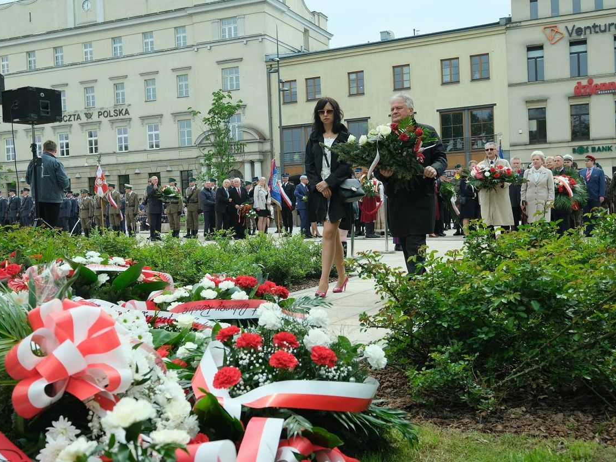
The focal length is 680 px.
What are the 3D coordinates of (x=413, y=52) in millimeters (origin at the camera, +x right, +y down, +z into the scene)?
(6806, -11538, 43910)

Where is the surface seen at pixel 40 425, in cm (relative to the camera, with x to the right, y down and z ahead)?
(-91, 67, 230)

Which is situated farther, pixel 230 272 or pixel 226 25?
pixel 226 25

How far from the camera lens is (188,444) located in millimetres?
2306

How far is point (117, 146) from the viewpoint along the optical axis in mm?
54670

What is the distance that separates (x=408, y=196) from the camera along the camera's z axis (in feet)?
21.3

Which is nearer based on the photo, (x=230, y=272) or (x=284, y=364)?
(x=284, y=364)

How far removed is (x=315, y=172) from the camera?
719 centimetres

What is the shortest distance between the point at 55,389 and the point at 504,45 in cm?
4273

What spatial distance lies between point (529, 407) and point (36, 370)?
2.40 metres

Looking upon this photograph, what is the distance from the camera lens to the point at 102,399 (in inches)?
88.5

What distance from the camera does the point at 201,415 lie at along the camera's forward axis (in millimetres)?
2589

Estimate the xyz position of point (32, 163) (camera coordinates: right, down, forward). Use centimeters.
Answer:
(-491, -120, 1196)

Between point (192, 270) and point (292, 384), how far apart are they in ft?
15.2

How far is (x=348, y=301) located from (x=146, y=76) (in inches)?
1965

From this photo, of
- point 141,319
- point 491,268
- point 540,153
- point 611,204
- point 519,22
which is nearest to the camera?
point 141,319

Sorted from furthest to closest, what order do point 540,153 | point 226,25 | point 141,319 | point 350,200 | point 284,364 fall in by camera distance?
1. point 226,25
2. point 540,153
3. point 350,200
4. point 141,319
5. point 284,364

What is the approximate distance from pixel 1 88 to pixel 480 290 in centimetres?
1252

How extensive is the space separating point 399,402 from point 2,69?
64.1m

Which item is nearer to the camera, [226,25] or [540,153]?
[540,153]

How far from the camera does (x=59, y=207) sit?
13.2 meters

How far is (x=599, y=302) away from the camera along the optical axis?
3.35 m

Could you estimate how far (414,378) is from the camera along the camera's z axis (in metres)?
3.49
